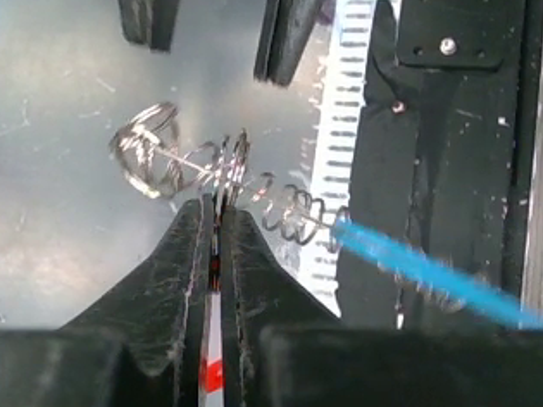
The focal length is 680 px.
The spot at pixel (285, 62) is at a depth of 5.2in.
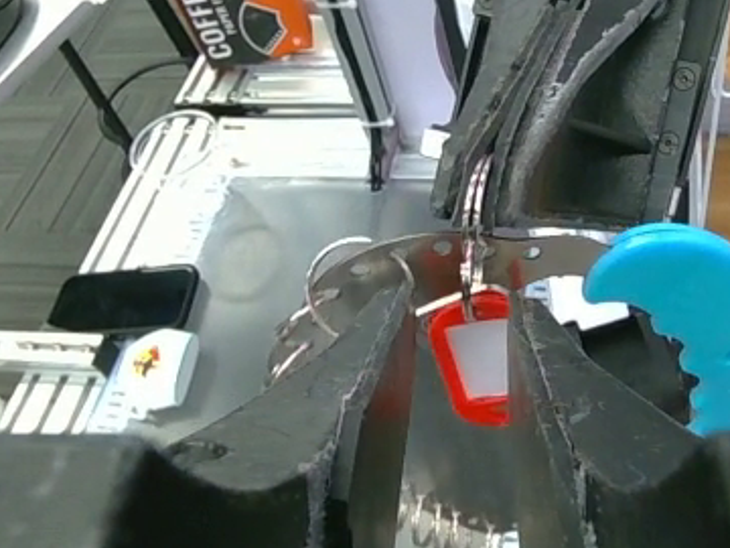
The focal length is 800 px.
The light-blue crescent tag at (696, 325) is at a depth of 6.5in.
